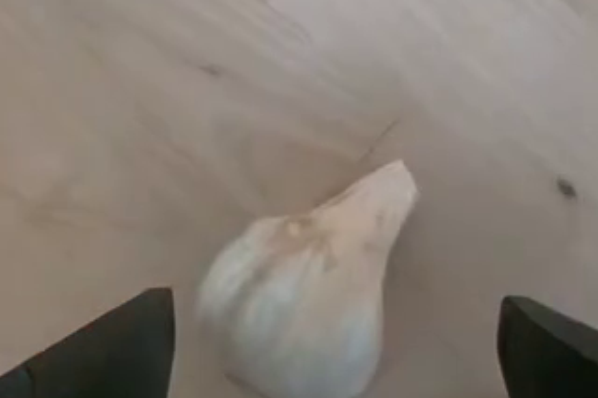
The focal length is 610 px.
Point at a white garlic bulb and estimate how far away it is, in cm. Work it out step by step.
Position in the image: (301, 294)
Edge pixels: (216, 255), (382, 293)
Size in pixels = √((382 − 216)² + (293 − 255)²) = 170 px
Physical size ≈ 4.1 cm
Distance = focal length × physical size ÷ size in pixels = 610 × 4.1 ÷ 170 = 14.7 cm
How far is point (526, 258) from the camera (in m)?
0.162
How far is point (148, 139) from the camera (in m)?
0.171
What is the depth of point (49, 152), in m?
0.176
